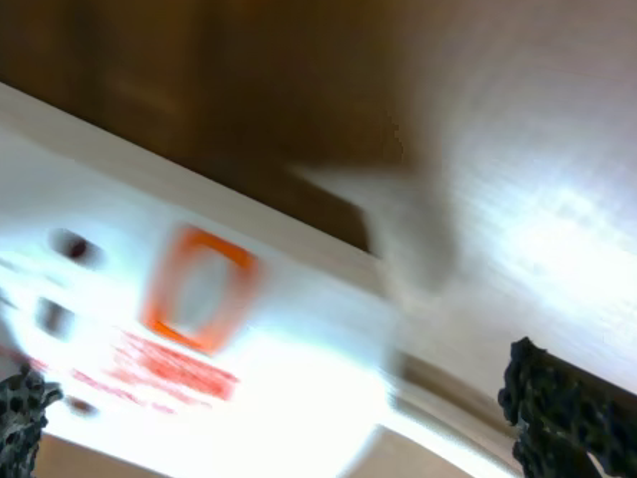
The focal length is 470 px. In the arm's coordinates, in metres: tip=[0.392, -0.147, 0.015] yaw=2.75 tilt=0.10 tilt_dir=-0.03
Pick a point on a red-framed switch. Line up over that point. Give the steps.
Red-framed switch: at (201, 286)
Spot straight below the gripper: (254, 390)
Gap right in the picture ≈ -0.010 m
Gap up in the picture ≈ 0.025 m
Picture right, in the arm's axes = (cos(yaw), sin(yaw)) = (cos(2.75), sin(2.75)) = (-0.924, 0.382)
Picture up, in the arm's axes = (-sin(yaw), cos(yaw)) = (-0.382, -0.924)
Move = gap right × picture right + gap up × picture up = -0.010 × (-0.924, 0.382) + 0.025 × (-0.382, -0.924) = (0.000, -0.027) m
Goal = tip + move = (0.392, -0.147) + (0.000, -0.027) = (0.392, -0.174) m
Length of the move = √(0.000² + (-0.027)²) = 0.027 m
Lined up before moving (within 0.02 m)? 0.027 ≥ 0.02, so no
